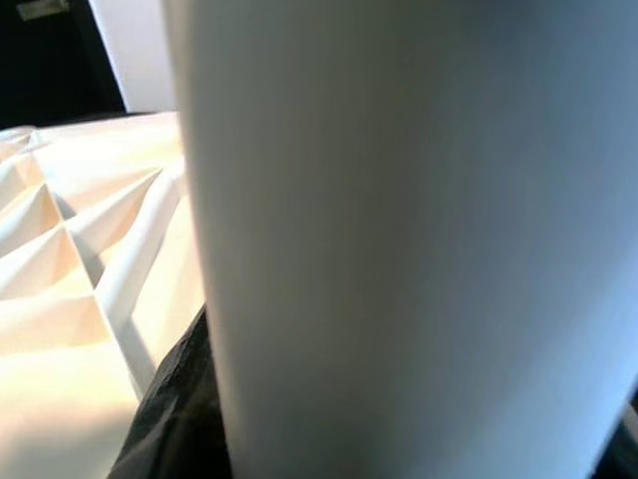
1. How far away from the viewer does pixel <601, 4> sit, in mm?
around 39 mm
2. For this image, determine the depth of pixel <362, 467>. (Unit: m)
around 0.064 m
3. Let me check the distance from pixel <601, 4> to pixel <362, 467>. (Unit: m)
around 0.063 m
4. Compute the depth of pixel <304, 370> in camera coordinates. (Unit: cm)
around 6.0 cm
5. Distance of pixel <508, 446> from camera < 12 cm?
yes
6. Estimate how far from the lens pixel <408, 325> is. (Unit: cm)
around 5.2 cm
